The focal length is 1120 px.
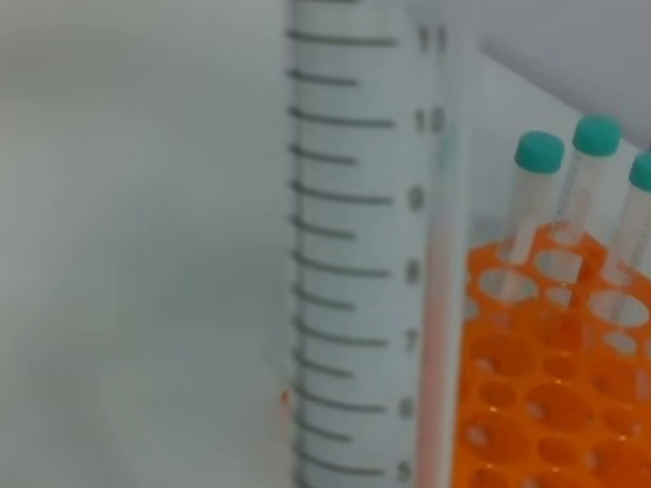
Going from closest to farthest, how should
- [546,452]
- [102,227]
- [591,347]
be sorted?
[546,452] < [591,347] < [102,227]

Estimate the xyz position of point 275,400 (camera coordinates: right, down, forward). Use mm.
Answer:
(-23, 71, 508)

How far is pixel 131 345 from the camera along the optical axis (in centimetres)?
52.5

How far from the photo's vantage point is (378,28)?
0.093 metres

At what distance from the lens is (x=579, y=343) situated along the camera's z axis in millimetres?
486

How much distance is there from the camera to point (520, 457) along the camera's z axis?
1.388 ft

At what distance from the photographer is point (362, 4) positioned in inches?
3.64

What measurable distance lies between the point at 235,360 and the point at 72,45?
1.035ft

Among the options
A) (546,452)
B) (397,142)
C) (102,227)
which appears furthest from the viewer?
(102,227)

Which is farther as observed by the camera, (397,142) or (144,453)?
(144,453)

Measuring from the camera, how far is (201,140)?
67.7 centimetres

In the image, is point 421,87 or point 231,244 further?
point 231,244

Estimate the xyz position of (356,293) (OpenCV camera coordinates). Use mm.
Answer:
(3, 4, 99)

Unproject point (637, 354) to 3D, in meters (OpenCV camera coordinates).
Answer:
(0.133, 0.047, 0.480)

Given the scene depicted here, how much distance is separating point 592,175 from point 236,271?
0.607 feet

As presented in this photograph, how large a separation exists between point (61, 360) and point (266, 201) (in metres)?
0.170

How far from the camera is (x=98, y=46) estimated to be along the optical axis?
0.753 meters

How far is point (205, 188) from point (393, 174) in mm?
546

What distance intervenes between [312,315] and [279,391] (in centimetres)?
41.5

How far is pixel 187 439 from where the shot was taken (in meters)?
0.481

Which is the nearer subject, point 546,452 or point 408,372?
point 408,372

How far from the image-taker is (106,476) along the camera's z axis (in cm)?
45.9

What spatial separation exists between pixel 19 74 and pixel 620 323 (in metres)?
0.408
